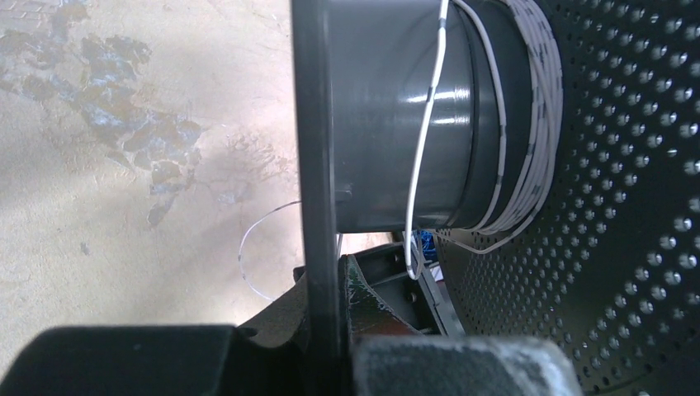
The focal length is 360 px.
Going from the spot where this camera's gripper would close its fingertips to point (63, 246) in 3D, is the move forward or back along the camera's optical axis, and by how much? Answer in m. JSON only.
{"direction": "forward", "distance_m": 0.108}

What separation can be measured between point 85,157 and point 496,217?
308 mm

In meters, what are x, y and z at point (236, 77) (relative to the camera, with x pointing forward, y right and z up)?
(0.422, -0.142, 0.149)

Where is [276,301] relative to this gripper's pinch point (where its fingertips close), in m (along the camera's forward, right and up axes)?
(-0.055, -0.013, -0.001)

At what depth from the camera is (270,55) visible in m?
0.480

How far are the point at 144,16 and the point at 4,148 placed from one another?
0.177m

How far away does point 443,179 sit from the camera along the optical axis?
0.100m

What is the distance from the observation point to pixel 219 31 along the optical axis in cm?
41.1

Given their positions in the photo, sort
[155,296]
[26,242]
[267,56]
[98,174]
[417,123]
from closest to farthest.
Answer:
1. [417,123]
2. [26,242]
3. [98,174]
4. [155,296]
5. [267,56]

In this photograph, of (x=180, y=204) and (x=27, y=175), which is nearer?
(x=27, y=175)

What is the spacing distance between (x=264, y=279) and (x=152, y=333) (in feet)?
1.288

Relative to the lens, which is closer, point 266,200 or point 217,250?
point 217,250

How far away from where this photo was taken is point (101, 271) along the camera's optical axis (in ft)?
0.896

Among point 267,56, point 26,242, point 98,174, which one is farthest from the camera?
point 267,56

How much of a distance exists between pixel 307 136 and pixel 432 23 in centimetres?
7.1

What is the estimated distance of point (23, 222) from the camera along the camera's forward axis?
0.785ft

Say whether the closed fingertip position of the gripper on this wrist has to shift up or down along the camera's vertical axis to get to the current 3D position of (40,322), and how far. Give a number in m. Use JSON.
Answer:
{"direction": "down", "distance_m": 0.058}

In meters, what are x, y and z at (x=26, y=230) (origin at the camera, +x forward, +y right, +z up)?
(0.240, -0.225, -0.020)

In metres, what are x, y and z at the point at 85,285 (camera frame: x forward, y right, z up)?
(0.263, -0.202, -0.063)

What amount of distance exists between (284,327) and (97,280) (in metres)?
0.271

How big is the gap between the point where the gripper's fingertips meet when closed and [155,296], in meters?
0.234

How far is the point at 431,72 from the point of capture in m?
0.095

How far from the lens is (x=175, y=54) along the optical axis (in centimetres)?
35.9

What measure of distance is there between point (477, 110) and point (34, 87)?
0.318m

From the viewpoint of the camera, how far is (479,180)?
0.331 ft

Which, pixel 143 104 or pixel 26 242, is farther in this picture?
pixel 143 104

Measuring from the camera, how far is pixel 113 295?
0.277 meters
